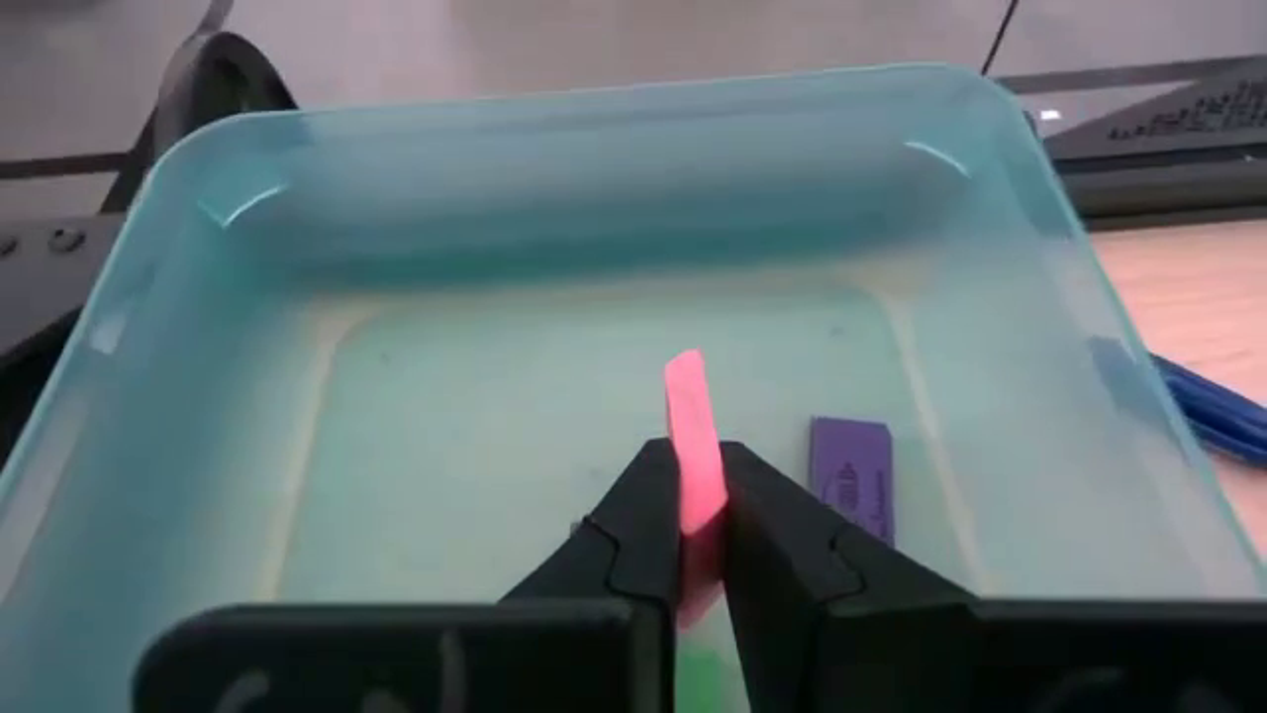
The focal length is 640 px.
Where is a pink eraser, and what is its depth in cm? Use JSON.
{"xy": [689, 454], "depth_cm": 9.7}
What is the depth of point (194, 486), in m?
0.153
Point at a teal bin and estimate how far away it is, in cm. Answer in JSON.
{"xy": [260, 236], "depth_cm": 17.0}
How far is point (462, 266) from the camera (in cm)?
18.5
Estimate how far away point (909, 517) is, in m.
0.155
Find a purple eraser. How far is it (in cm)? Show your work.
Location: (852, 478)
Endpoints: (811, 482), (892, 480)
Apparent span = √((892 - 811)² + (482 - 480)²) = 81 px
Real span ≈ 1.9 cm
Depth = focal length × real span / apparent span = 640 × 1.9 / 81 = 15.0 cm
